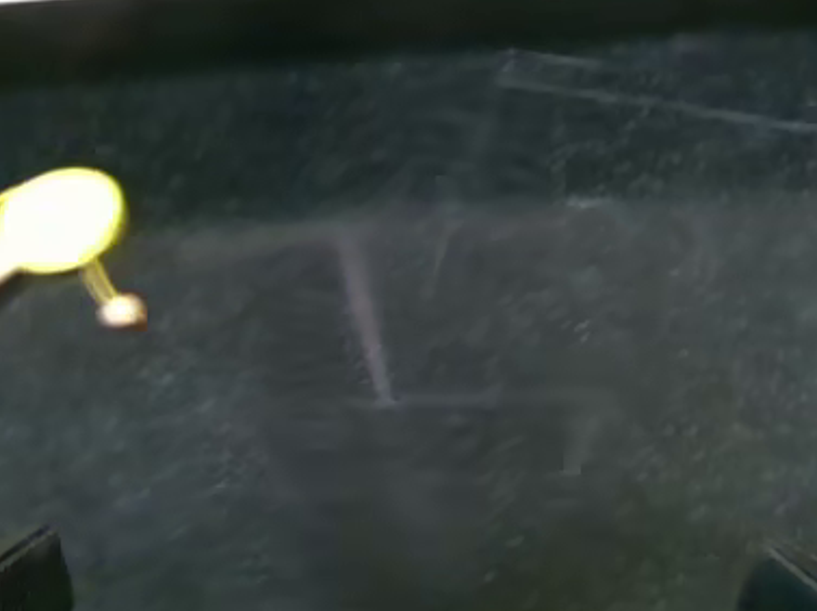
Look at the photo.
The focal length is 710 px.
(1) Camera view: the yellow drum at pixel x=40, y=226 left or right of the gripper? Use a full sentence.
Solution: The yellow drum at pixel x=40, y=226 lies to the gripper's left.
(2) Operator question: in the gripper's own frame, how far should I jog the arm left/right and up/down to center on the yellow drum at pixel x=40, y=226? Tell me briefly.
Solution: It's 15.4 centimetres to the left and 2.7 centimetres down.
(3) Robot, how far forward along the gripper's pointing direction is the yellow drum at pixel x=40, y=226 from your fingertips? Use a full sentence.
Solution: For the fingertips to be even with the yellow drum at pixel x=40, y=226, the arm must advance 20.1 centimetres.
